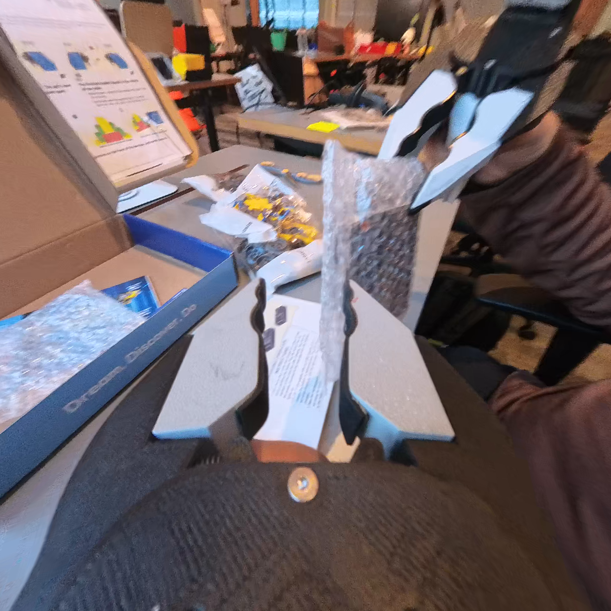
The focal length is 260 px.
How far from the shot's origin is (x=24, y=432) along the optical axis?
19.7 centimetres

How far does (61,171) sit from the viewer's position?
366mm

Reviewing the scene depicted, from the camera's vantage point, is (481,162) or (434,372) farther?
(481,162)

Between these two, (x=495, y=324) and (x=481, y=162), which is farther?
(x=495, y=324)

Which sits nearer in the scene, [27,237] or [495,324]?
[27,237]

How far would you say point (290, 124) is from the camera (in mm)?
796

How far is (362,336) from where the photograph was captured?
9.2cm

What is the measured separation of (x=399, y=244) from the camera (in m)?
0.178

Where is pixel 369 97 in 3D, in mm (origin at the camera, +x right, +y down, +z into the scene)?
(221, -719, 885)

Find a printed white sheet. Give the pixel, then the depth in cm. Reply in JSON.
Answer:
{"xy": [297, 370], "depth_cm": 29.0}

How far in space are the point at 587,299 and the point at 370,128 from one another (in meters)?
0.734

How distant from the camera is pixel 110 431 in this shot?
0.205 ft

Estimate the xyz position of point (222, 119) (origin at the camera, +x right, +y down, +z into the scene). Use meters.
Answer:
(-1.322, -2.982, 4.103)

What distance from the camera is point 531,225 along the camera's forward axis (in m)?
0.277

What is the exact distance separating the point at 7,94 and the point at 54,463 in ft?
1.465

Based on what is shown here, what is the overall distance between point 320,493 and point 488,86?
0.268 metres

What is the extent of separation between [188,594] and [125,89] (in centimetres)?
72.4

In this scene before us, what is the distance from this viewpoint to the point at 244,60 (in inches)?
144.31
